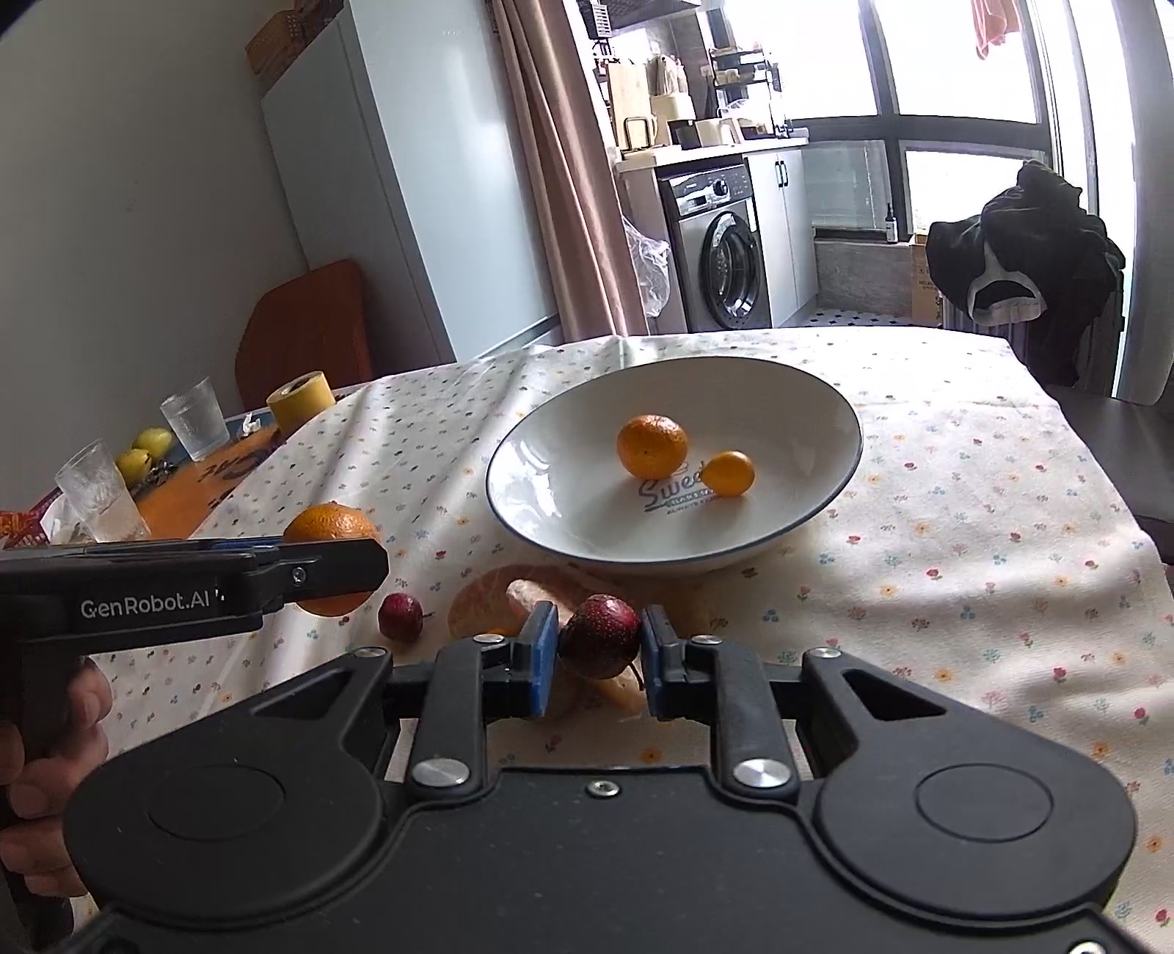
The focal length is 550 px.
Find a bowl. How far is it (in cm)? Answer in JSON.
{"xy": [560, 488], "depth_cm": 32.0}
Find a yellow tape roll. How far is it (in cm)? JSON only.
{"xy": [303, 398], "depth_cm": 55.5}
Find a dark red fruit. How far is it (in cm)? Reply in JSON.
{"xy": [401, 617], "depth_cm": 24.9}
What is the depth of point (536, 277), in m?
1.21
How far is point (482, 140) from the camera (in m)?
0.99
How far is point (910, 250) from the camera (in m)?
2.07
